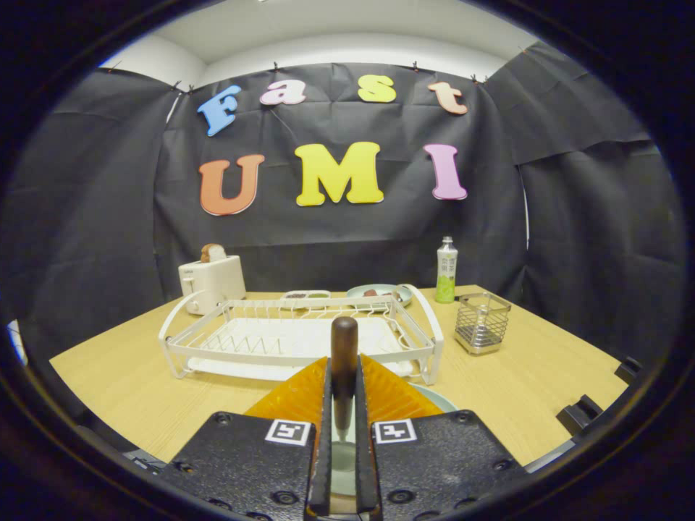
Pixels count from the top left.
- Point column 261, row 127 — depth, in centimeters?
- 79.4 cm
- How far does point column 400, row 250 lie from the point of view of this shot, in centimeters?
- 87.7 cm
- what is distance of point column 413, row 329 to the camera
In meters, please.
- 0.353 m
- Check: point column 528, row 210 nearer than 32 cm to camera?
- no
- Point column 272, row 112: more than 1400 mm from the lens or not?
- no
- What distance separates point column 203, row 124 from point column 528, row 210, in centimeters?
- 157.5 cm
